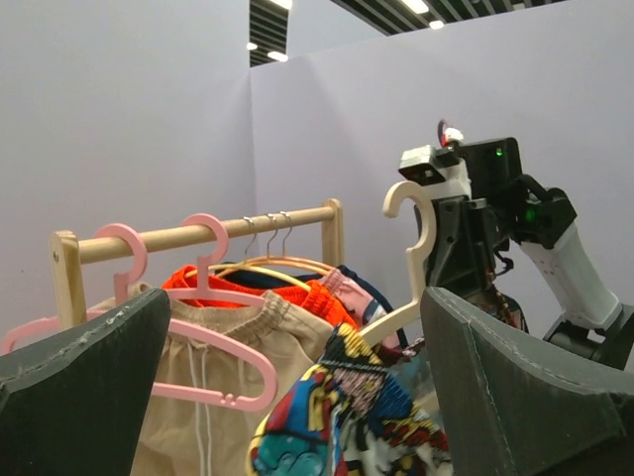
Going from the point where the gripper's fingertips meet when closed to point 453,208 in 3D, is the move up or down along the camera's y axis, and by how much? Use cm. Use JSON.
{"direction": "up", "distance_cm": 5.1}

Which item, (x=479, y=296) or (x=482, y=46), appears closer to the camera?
(x=479, y=296)

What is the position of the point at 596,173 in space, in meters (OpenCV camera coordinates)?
(0.526, -0.122, 0.798)

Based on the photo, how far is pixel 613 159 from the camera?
781 millimetres

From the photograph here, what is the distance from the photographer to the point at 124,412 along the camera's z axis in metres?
0.111

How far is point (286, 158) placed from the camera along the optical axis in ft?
3.827

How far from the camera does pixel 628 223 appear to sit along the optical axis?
2.562 ft

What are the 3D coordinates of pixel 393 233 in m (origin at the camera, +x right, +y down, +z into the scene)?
(0.184, -0.011, 1.030)

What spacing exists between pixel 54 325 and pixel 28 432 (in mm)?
612

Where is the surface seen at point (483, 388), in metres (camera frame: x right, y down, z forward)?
(0.038, 0.034, 0.096)

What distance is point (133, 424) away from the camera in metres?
0.117

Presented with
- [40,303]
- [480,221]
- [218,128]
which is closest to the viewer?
[480,221]

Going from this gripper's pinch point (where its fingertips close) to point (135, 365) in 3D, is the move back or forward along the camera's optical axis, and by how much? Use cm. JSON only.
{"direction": "back", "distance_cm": 3.1}

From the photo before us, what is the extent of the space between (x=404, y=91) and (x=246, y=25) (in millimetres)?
498

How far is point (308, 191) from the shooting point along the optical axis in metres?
1.144

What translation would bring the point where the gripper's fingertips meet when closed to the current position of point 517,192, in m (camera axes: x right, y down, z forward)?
(0.242, -0.074, 0.352)

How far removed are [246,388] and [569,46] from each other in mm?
840

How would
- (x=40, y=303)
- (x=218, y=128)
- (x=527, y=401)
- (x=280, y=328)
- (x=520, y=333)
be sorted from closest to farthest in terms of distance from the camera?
(x=527, y=401) < (x=520, y=333) < (x=280, y=328) < (x=40, y=303) < (x=218, y=128)

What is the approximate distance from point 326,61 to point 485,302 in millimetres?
811

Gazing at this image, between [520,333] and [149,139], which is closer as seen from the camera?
[520,333]

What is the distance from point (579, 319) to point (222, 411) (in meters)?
0.550

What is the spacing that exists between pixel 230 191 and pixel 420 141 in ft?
1.663

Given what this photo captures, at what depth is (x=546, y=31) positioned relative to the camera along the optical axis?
817 millimetres

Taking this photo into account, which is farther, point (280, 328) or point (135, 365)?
point (280, 328)

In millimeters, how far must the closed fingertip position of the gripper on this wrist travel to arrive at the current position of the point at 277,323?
493

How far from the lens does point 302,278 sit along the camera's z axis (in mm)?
726

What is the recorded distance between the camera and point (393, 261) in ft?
3.408
